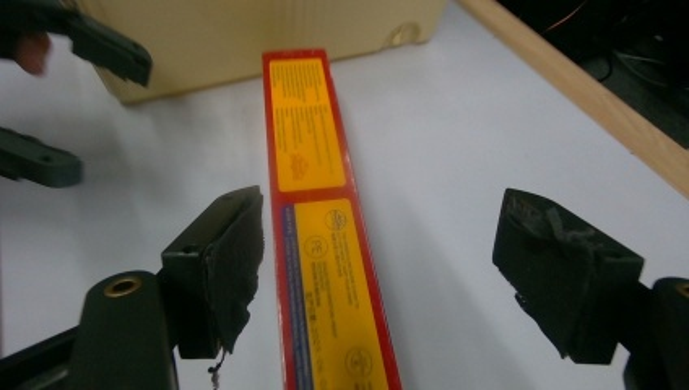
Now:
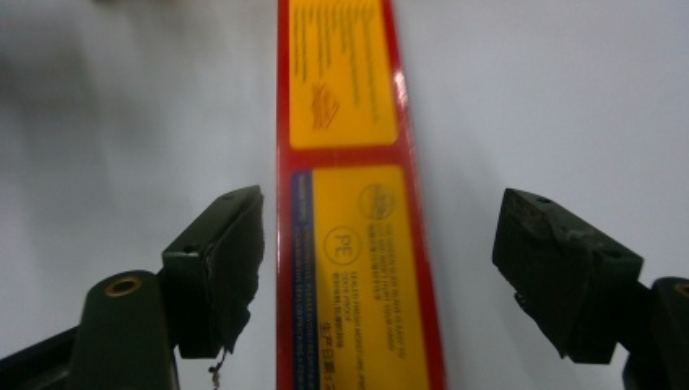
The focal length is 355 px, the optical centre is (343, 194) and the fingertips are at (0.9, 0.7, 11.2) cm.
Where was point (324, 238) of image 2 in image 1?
[304, 243]
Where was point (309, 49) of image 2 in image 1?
[287, 132]
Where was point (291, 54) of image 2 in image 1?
[276, 135]
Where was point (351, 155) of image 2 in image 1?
[318, 193]
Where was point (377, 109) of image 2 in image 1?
[332, 166]
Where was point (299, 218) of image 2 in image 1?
[287, 232]
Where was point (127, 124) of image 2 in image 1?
[153, 187]
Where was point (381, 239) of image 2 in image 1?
[339, 241]
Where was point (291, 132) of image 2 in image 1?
[279, 182]
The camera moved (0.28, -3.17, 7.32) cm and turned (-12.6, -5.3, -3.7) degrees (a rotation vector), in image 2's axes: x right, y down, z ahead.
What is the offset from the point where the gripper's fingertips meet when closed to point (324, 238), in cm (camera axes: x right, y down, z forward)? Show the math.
Same point in image 1: (304, 243)
Lens distortion: small
Corrected for the turn = (304, 243) rotated by (12.6, 5.3, 3.7) degrees = (337, 163)
Disparity in y = 163 - 238 = -75 px
Pixels from centre = 163 - 194 = -31 px
Depth = (focal length × move down - pixels from centre × move ahead) / disparity = (355 × (-3.17) - (-31) × 7.32) / (-75) = (-1125.35 - (-226.92)) / (-75) = -898.43 / (-75) = 12.0 cm
Right of the camera = (x - centre x) × depth / focal length = (324 - 343) × 12.0 / 355 = -0.6 cm
Down from the camera = (y - centre y) × depth / focal length = (238 - 194) × 12.0 / 355 = 1.5 cm
Offset = (right, down, depth) - fingertips = (-0.6, 1.5, 12.0) - (0.9, 0.7, 11.2) = (-1.5, 0.8, 0.8) cm
Between the fingers? maybe
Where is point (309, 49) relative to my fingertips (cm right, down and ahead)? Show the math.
Same point in image 1: (287, 132)
Lens distortion: small
Corrected for the turn = (287, 132) rotated by (12.6, 5.3, 3.7) degrees = (325, 45)
Disparity in x = 325 - 309 = 16 px
Pixels from centre = 325 - 343 = -18 px
Depth = (focal length × move right - pixels from centre × move ahead) / disparity = (355 × 0.28 - (-18) × 7.32) / 16 = (99.4 - (-131.76)) / 16 = 231.16 / 16 = 14.4 cm
Right of the camera = (x - centre x) × depth / focal length = (309 - 343) × 14.4 / 355 = -1.4 cm
Down from the camera = (y - centre y) × depth / focal length = (49 - 194) × 14.4 / 355 = -5.9 cm
Offset = (right, down, depth) - fingertips = (-1.4, -5.9, 14.4) - (0.9, 0.7, 11.2) = (-2.3, -6.6, 3.2) cm
Between the fingers? no
